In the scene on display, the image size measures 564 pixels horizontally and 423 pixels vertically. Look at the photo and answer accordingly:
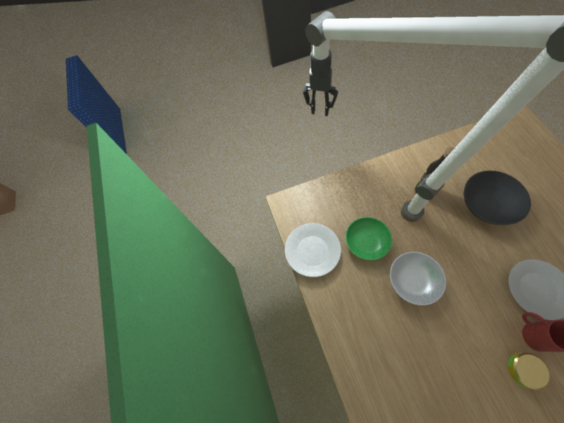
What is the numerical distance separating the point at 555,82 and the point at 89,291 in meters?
3.299

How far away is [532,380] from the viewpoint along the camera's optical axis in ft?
2.531

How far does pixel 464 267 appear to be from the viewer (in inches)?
36.80

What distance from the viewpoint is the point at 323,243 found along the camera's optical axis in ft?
3.292

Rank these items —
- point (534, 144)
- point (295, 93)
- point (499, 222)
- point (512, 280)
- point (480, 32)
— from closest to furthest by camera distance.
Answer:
point (480, 32), point (512, 280), point (499, 222), point (534, 144), point (295, 93)

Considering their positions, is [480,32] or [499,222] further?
[499,222]

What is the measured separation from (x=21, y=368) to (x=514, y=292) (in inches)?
89.43

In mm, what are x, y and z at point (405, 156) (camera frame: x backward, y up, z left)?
(-1116, 202, -458)

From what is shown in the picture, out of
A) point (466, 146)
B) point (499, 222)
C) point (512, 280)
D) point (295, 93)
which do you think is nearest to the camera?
point (466, 146)

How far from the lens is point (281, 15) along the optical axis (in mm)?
2031

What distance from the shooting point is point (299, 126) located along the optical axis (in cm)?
210.5

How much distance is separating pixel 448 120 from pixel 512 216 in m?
1.281

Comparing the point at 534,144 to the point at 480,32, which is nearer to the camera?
the point at 480,32

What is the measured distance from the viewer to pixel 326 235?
3.297 feet

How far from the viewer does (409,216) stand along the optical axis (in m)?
0.984

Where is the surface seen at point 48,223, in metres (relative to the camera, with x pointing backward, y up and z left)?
(-1.964, -0.080, 1.523)

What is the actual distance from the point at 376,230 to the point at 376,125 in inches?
50.17

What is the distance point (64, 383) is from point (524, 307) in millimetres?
2041

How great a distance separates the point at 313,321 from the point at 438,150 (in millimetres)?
765

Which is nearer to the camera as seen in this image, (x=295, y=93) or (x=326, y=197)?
(x=326, y=197)

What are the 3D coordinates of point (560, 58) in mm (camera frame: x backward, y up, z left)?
(-421, 213, -390)

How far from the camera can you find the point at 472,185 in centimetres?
101.6

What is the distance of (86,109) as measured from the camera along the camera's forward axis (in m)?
1.760
